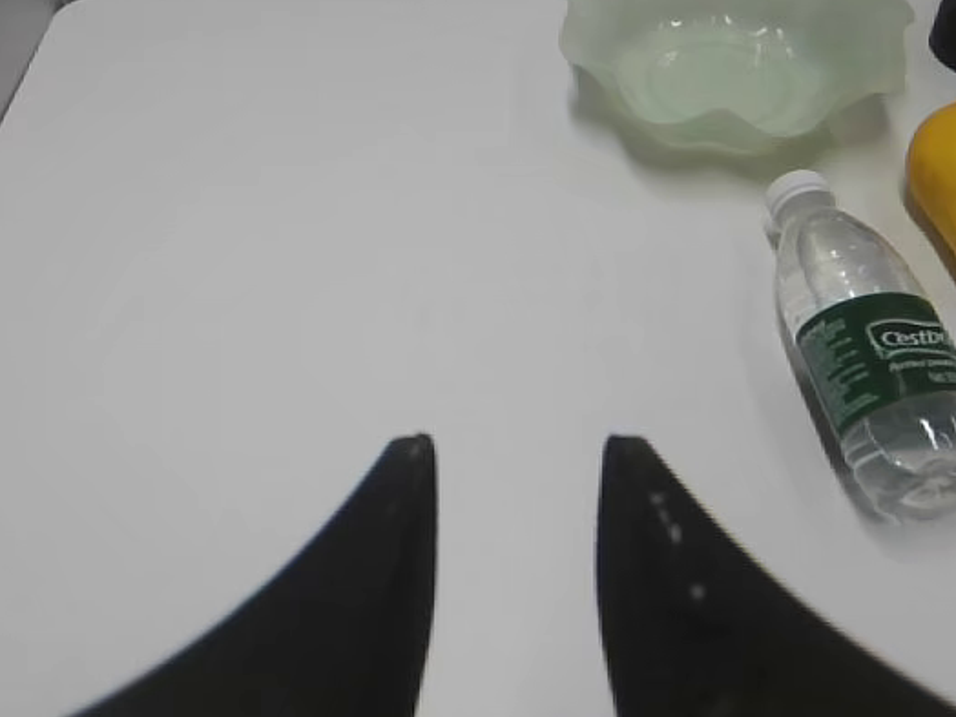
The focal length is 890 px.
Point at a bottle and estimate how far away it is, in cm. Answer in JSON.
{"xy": [922, 438], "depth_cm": 35.1}
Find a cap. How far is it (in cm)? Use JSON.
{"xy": [800, 183], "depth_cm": 46.2}
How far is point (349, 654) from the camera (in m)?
0.071
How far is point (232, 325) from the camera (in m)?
0.461
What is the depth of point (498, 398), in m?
0.421
